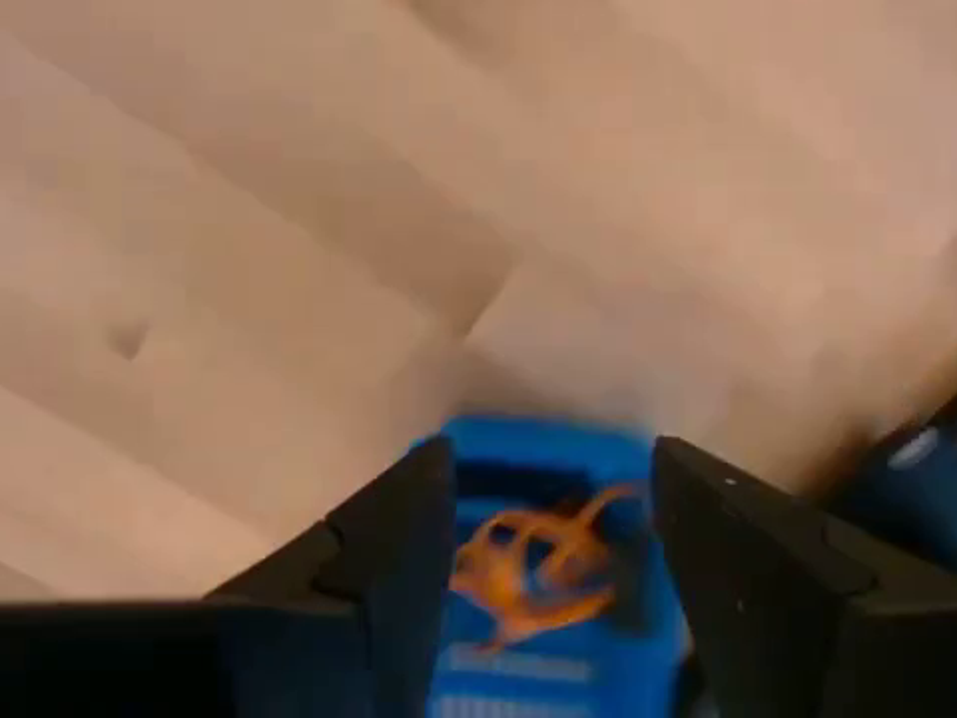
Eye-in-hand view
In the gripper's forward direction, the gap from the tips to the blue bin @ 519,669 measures 5.9 in.
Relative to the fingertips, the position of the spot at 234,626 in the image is lower.
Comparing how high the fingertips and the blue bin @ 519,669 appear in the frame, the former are higher.
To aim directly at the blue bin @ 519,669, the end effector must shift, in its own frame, down.
